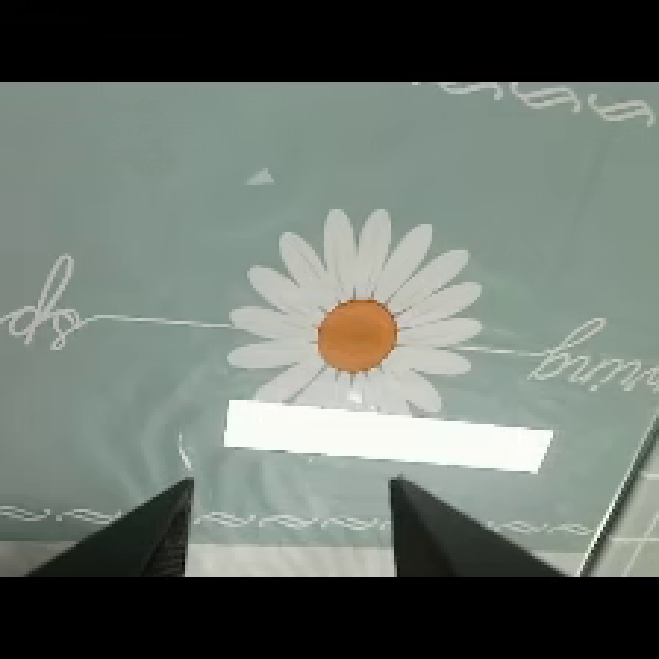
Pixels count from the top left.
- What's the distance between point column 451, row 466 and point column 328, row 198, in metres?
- About 0.171 metres apart.
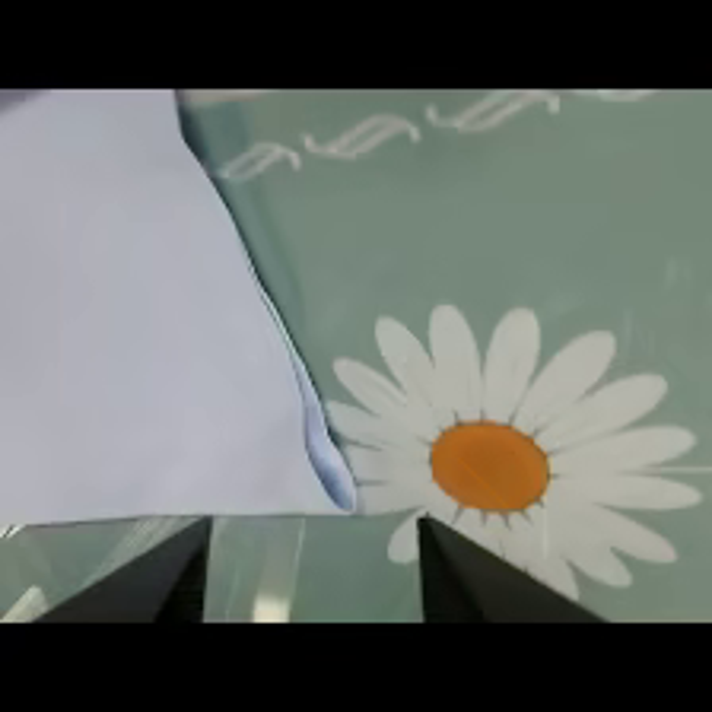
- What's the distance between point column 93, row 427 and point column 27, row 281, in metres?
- About 0.066 metres apart.
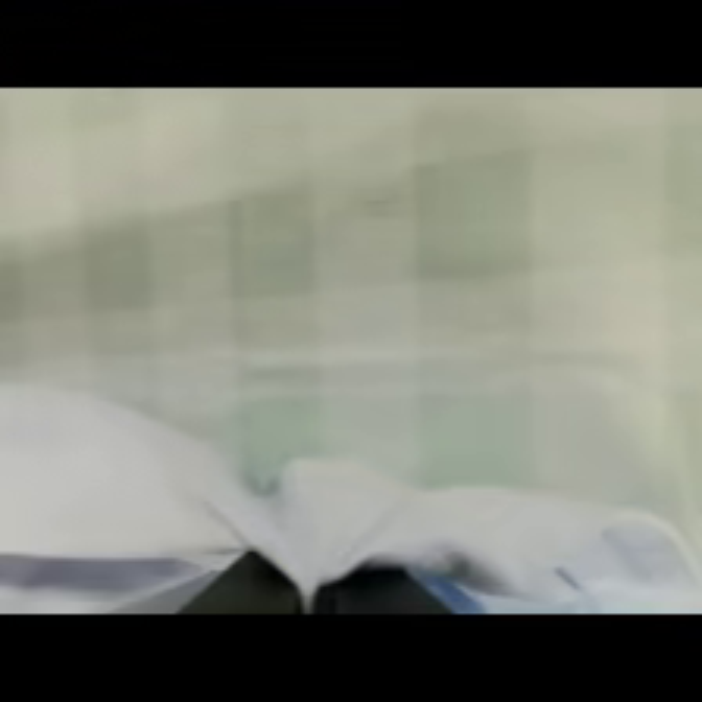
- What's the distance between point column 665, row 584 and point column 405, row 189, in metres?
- About 0.159 metres apart.
